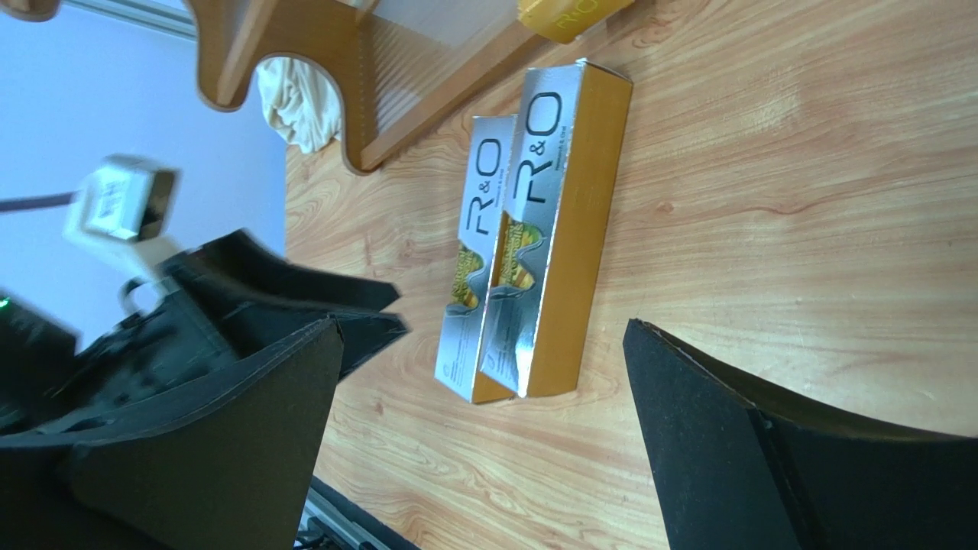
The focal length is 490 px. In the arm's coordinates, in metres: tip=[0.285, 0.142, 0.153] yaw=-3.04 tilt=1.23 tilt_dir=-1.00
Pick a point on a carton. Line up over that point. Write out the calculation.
Carton: pixel (575, 94)
Going straight down, the gripper lands at: (716, 328)
Gap right in the picture ~ -0.044 m
Gap up in the picture ~ 0.121 m
Picture right, in the arm's axes = (cos(yaw), sin(yaw)) = (cos(-3.04), sin(-3.04)) = (-0.995, -0.101)
Picture up, in the arm's axes = (-sin(yaw), cos(yaw)) = (0.101, -0.995)
Move = gap right * picture right + gap up * picture up = -0.044 * (-0.995, -0.101) + 0.121 * (0.101, -0.995) = (0.056, -0.116) m
New position = tip + move = (0.285, 0.142) + (0.056, -0.116) = (0.341, 0.026) m
Distance to move = sqrt(0.056**2 + (-0.116)**2) = 0.129 m
Lined up to begin with (within 0.02 m)? 0.129 >= 0.02, so no
